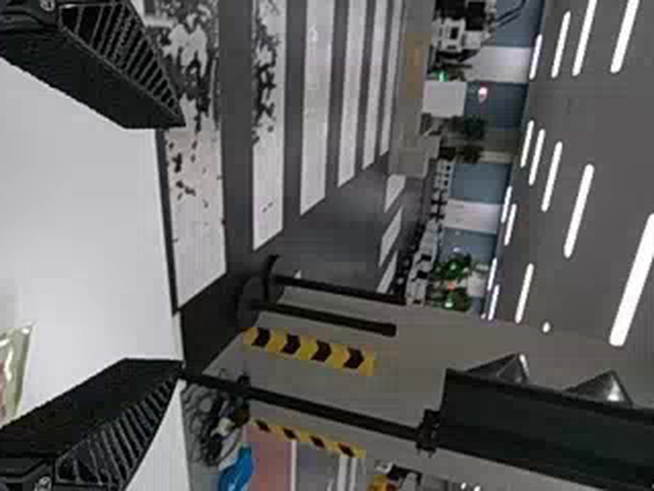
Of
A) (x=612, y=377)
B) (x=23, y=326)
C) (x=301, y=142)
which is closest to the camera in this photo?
(x=23, y=326)

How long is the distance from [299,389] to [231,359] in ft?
1.44

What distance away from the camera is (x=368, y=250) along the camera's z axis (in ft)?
19.99

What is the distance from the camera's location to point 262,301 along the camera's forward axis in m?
2.58

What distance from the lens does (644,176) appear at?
386.8cm

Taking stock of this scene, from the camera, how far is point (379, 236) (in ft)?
22.19

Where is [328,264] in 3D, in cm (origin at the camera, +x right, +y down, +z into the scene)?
(1.3, 18.4, 422.7)

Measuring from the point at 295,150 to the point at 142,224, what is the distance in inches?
98.60

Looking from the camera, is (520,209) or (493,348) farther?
(520,209)

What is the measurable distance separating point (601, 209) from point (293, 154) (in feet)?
12.60

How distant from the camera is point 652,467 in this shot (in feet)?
4.63

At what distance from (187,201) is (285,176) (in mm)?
1054

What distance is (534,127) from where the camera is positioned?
1063.2cm

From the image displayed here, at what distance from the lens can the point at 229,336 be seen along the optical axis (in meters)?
2.51

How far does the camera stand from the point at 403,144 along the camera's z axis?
6.73 meters

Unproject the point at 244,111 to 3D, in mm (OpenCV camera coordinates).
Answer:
(-416, -677, 2245)

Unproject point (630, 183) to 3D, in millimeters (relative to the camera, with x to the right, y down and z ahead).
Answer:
(2939, -606, 4162)

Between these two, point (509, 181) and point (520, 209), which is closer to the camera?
point (520, 209)

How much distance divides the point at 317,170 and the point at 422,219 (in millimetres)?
10533

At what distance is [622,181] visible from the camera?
4.41 meters

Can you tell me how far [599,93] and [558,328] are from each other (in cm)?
316.2

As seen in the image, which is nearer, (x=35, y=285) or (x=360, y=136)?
(x=35, y=285)

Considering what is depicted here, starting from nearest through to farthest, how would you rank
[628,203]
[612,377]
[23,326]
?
1. [23,326]
2. [612,377]
3. [628,203]
